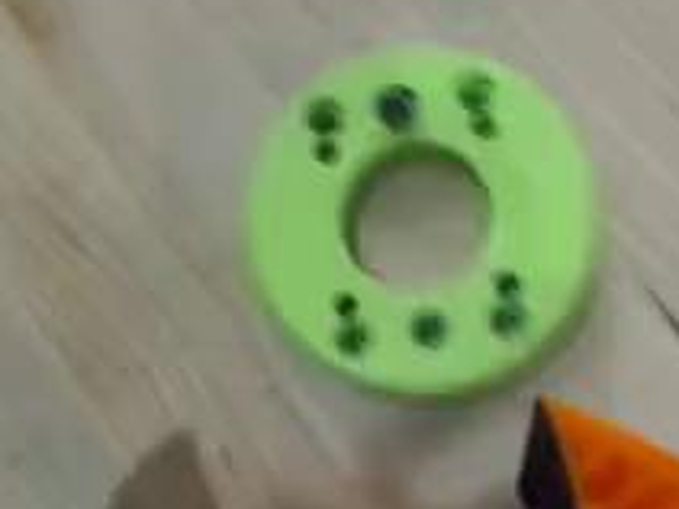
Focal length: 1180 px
Q1. Could you tell me how far apart the green disc at pixel (419, 220) and the spot at pixel (410, 436) really are?
A1. about 0.058 m

Q2. distance from camera to the spot at pixel (558, 375)?
A2. about 0.317 m

Q3. What's the distance to the green disc at pixel (419, 220) from the camera position?
A3. about 0.325 m

Q4. From the camera, how far is the spot at pixel (571, 72)?
A4. about 0.337 m

Q5. Is the spot at pixel (410, 436) out past 0.14 m from the camera?
A5. yes

Q6. From where this photo was taken, how far away is the spot at pixel (139, 368)?
A6. about 0.328 m

